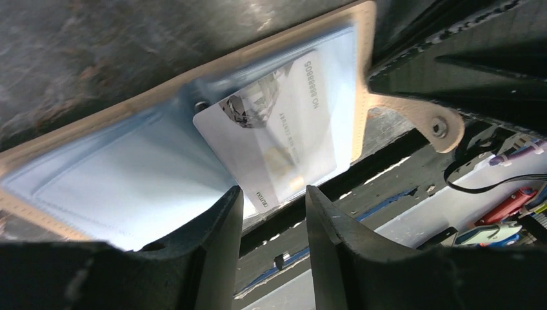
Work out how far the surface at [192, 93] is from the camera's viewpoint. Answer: 106 millimeters
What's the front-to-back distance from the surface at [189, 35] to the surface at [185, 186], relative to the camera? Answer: 46 millimeters
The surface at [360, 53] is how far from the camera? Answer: 124 millimeters
